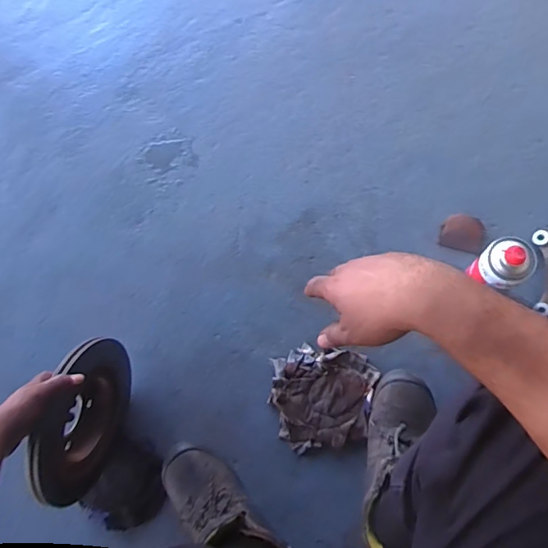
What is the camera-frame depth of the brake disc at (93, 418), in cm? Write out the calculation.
Opposite edges: (114, 339), (44, 504)
True size parallel to the image plane ≈ 29.0 cm
Size in the image = √((114 − 44)² + (504 − 339)²) = 179 px
Focal length ≈ 470 px
Depth = focal length × true size / size in the image = 470 × 29.0 / 179 = 76.1 cm
